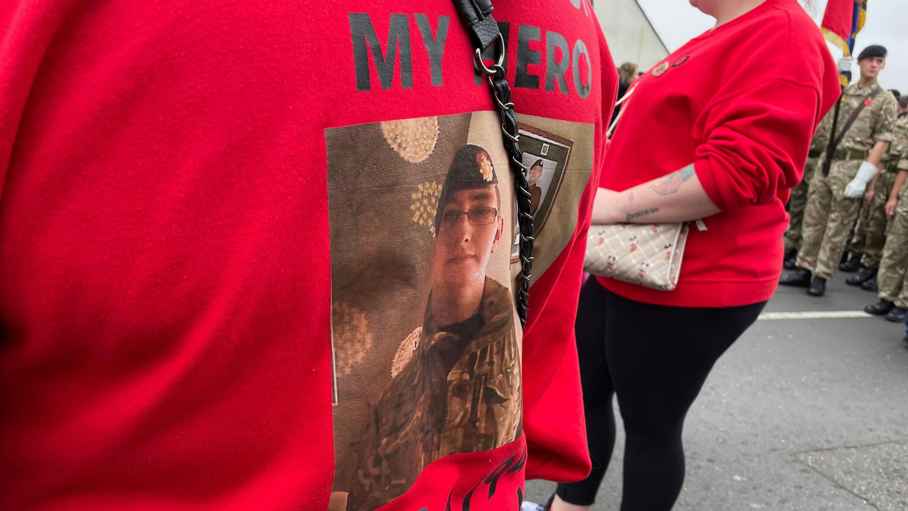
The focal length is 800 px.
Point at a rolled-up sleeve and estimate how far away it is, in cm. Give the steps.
Location: (755, 143)
Endpoints: (709, 197), (806, 85)
Span in the image = √((806 − 709)² + (197 − 85)²) = 148 px
True span ≈ 33.0 cm
Depth = focal length × true span / span in the image = 800 × 33.0 / 148 = 178.4 cm
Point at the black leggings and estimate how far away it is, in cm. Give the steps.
Location: (645, 386)
Endpoints: (621, 510), (663, 306)
Span in the image = √((663 − 621)² + (510 − 306)²) = 208 px
True span ≈ 53.9 cm
Depth = focal length × true span / span in the image = 800 × 53.9 / 208 = 207.3 cm
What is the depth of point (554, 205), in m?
1.174
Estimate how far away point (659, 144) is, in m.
1.963
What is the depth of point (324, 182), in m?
0.923
